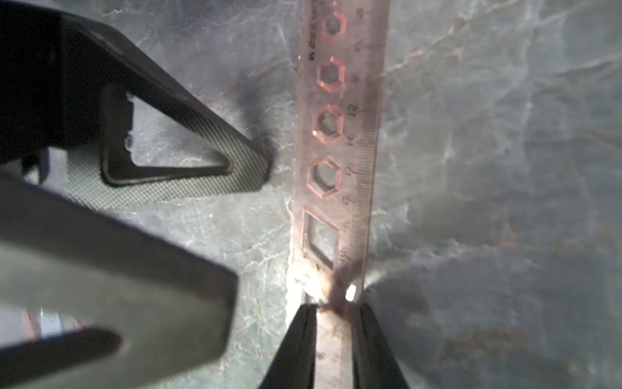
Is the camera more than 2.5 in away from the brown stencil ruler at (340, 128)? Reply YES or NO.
YES

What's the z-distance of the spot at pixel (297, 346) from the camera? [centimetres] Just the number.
8.0

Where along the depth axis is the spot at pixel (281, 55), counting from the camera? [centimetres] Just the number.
10.9

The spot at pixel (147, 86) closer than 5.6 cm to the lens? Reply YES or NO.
NO

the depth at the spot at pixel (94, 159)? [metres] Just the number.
0.096

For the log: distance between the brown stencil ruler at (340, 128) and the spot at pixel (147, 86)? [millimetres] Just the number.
68

